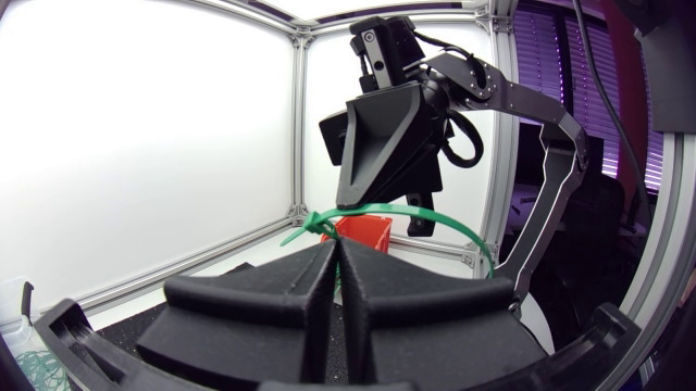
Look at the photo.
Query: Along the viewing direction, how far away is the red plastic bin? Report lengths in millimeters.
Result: 722 mm.
